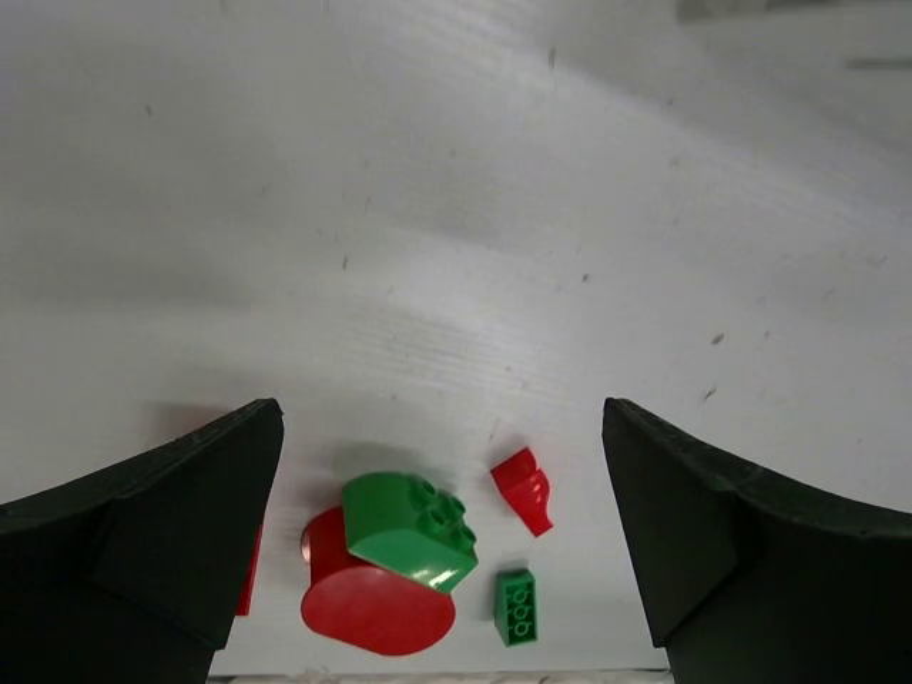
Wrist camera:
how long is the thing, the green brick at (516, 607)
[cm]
Roughly 3.6 centimeters at its longest.
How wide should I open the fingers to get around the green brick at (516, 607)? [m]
0.020 meters or so.
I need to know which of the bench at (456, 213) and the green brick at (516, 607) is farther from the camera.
The more distant is the green brick.
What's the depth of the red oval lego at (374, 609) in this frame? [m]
Somewhere near 0.202 meters.
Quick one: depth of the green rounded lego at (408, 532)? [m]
0.191 meters from the camera.
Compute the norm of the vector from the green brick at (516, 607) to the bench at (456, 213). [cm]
Close to 18.2 centimeters.
